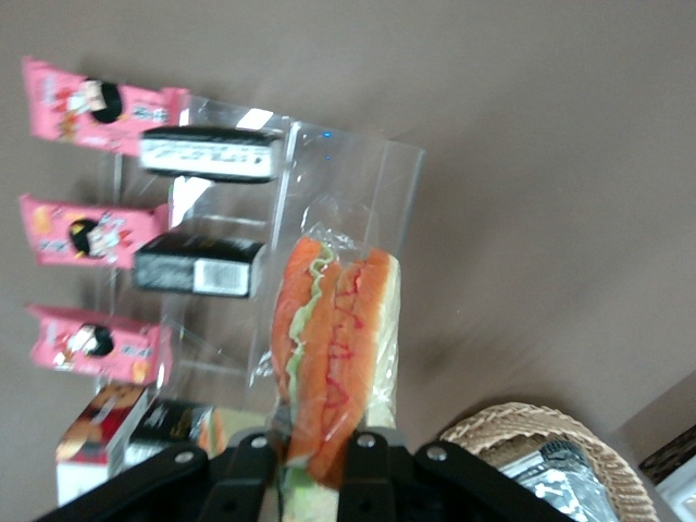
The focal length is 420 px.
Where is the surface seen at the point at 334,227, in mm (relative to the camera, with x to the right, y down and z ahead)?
(-17, -32, 395)

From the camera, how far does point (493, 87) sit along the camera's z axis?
36.3cm

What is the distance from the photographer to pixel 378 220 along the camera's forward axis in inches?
15.65

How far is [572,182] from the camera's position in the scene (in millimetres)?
389

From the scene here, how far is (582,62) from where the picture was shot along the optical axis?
358mm

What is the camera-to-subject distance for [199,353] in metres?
0.430

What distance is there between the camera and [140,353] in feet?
1.192

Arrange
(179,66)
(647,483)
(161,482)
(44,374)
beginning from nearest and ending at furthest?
1. (161,482)
2. (179,66)
3. (44,374)
4. (647,483)

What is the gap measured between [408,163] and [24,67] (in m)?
0.339

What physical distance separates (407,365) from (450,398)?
65 mm

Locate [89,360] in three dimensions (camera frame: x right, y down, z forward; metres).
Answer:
(-0.230, 0.086, 0.362)

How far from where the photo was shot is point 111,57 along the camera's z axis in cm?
35.1

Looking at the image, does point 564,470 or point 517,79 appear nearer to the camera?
point 517,79

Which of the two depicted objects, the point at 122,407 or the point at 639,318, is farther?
the point at 639,318

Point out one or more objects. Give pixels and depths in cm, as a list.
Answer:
- sandwich (332, 338): 13.1 cm

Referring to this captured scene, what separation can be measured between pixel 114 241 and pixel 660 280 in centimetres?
51.0

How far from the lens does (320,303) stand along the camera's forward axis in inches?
5.43

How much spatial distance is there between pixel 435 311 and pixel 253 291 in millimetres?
216
